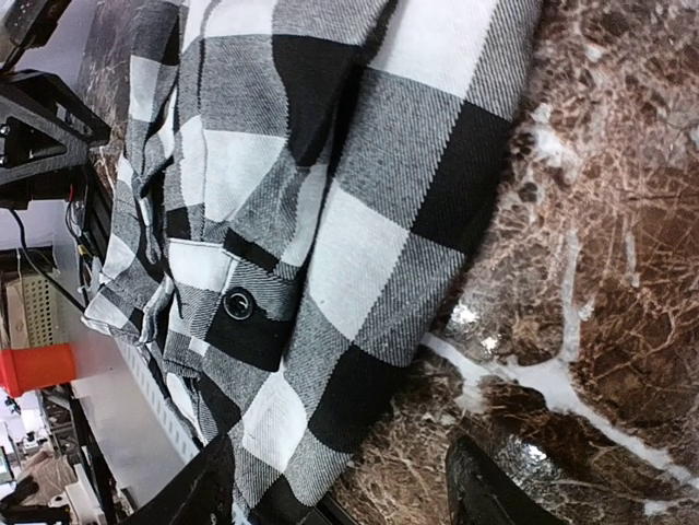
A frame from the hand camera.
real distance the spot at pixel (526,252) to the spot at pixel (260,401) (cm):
11.7
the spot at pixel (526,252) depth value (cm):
9.5
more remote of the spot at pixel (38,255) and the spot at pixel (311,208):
spot at pixel (38,255)
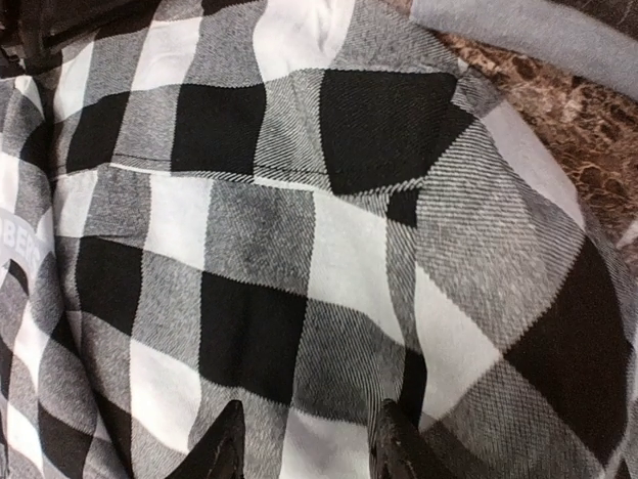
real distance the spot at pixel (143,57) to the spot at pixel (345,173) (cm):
12.2
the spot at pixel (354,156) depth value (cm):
9.7
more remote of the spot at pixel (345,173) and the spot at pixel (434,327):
spot at pixel (345,173)
